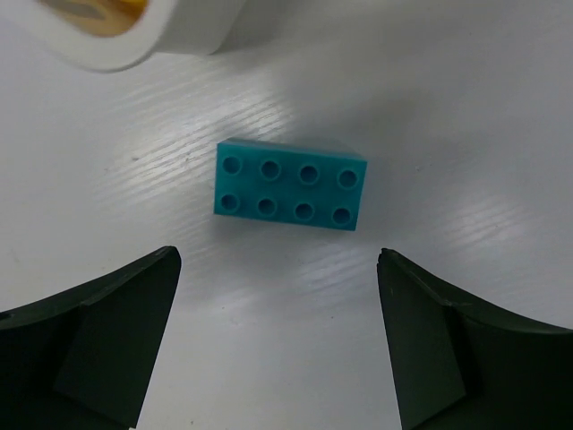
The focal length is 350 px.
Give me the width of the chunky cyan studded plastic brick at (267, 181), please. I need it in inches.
1.3
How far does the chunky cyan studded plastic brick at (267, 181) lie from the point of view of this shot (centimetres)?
14.9
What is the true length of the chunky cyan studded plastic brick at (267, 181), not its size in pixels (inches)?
2.4
